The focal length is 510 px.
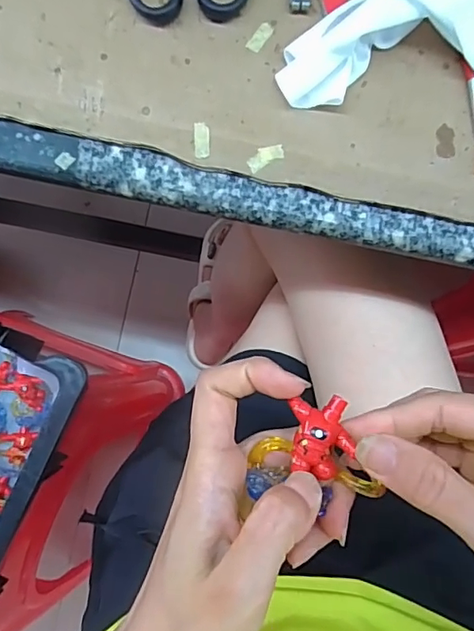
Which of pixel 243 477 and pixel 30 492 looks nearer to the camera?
pixel 243 477

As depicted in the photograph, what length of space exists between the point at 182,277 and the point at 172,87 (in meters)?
0.800

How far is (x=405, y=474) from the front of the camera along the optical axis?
0.181 meters

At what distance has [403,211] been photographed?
271 mm

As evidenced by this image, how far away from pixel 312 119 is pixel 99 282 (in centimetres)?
81.5

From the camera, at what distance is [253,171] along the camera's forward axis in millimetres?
269

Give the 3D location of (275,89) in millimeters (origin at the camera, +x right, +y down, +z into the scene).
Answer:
(21, -119, 271)

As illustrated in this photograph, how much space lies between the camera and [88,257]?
1028 millimetres

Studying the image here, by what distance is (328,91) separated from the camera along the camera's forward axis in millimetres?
261

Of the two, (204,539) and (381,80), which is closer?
(204,539)

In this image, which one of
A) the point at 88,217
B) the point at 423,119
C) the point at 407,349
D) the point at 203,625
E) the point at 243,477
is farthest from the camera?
the point at 88,217

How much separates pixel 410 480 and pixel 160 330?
894 millimetres

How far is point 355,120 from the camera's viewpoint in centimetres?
26.9

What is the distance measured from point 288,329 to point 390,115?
206 mm

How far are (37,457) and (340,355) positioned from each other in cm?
25.1

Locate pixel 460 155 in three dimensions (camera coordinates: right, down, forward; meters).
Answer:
(0.117, -0.083, 0.264)

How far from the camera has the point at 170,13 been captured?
0.901 ft

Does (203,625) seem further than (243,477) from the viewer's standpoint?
No

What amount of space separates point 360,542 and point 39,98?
33.0 centimetres

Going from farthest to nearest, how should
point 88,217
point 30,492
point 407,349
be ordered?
1. point 88,217
2. point 30,492
3. point 407,349

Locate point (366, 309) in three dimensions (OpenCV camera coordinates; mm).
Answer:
(96, -4, 372)

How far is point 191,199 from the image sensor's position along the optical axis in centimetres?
27.7

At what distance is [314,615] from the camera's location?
0.286 m
